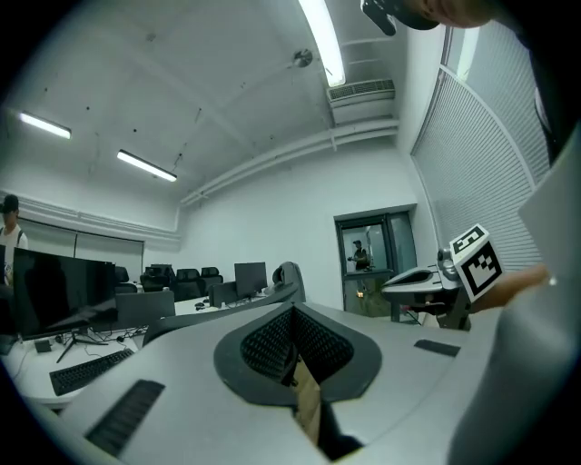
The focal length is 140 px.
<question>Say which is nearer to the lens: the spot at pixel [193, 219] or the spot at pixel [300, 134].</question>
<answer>the spot at pixel [300, 134]</answer>
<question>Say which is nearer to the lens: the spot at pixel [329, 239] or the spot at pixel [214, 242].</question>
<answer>the spot at pixel [329, 239]</answer>
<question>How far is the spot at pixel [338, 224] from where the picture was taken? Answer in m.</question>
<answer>2.09 metres</answer>
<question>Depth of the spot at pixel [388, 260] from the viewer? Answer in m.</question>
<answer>1.74 metres</answer>
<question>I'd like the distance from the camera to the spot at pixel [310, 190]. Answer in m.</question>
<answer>2.11 metres</answer>
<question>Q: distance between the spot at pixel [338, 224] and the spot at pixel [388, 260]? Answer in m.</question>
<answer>0.94 metres</answer>
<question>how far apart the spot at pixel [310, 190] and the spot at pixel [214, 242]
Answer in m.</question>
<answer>2.32 metres</answer>
